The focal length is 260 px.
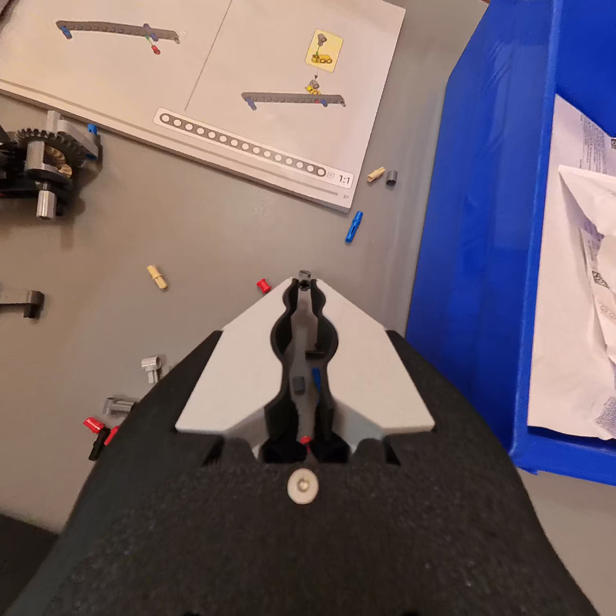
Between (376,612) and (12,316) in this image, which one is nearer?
(376,612)

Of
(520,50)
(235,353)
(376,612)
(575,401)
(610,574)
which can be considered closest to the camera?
(376,612)

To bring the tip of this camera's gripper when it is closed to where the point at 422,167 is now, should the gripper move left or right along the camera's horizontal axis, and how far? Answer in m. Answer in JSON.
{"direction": "right", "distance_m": 0.091}

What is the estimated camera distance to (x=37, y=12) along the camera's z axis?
0.176m

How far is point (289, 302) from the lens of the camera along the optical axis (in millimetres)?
119

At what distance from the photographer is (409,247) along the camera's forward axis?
19.3 cm

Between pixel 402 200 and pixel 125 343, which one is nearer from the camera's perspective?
pixel 125 343

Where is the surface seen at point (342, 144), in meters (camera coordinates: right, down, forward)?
(0.026, -0.123, 0.194)

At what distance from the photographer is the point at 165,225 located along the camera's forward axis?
0.171 m

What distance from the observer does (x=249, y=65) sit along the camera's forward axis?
194 mm

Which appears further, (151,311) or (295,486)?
(151,311)

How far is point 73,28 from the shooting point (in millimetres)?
178

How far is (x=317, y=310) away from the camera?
0.419ft

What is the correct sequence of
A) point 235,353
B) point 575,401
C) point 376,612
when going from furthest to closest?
1. point 575,401
2. point 235,353
3. point 376,612

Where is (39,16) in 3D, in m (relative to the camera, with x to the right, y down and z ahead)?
(-0.182, -0.198, 0.176)

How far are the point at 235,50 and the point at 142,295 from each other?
194mm

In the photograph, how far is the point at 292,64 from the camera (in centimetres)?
19.9

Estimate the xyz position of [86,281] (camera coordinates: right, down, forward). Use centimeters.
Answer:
(-13.7, -1.6, 16.0)

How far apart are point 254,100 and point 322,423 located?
0.232 metres

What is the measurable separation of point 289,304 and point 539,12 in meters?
0.166

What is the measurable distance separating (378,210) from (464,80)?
0.340 ft

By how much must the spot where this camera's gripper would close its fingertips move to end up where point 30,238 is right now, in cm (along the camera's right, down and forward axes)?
(-17.0, -2.8, 0.7)

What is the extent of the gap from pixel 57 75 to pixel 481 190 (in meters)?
0.272

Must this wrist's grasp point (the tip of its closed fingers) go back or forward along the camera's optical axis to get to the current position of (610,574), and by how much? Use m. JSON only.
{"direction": "forward", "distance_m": 0.022}

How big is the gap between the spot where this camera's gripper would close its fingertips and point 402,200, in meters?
0.109

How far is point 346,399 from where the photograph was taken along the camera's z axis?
0.070m

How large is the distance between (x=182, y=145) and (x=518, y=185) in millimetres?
195
